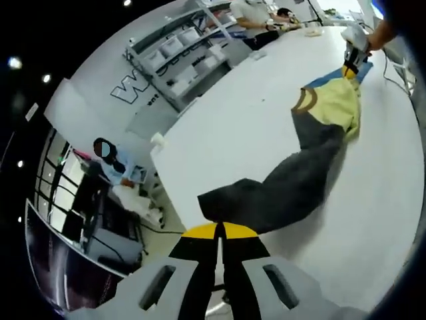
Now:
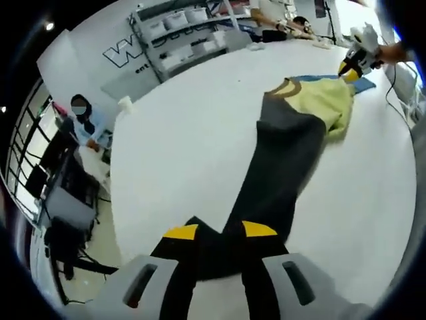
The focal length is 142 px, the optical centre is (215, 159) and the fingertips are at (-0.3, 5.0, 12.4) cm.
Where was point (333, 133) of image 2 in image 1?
[349, 133]
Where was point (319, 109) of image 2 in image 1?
[337, 116]
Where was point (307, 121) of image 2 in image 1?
[330, 129]
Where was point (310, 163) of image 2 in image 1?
[336, 169]
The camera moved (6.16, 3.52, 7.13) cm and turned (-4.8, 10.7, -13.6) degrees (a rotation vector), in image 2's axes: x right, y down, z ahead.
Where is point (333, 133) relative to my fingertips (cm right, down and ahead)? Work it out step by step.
Same point in image 1: (349, 133)
Lens distortion: too large to triangulate
Depth ≈ 16.2 cm
Right of the camera ≈ 18.3 cm
Down from the camera ≈ -4.2 cm
From the fingertips = (right, down, depth) - fingertips = (18.3, -4.2, 16.2) - (-0.3, 5.0, 12.4) = (18.6, -9.2, 3.8) cm
Would closing now pinch that exact spot? no
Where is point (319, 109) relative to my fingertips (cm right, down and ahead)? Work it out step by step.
Same point in image 1: (337, 116)
Lens distortion: too large to triangulate
Depth ≈ 18.2 cm
Right of the camera ≈ 17.7 cm
Down from the camera ≈ -8.5 cm
From the fingertips = (right, down, depth) - fingertips = (17.7, -8.5, 18.2) - (-0.3, 5.0, 12.4) = (18.0, -13.5, 5.8) cm
Would closing now pinch that exact spot? no
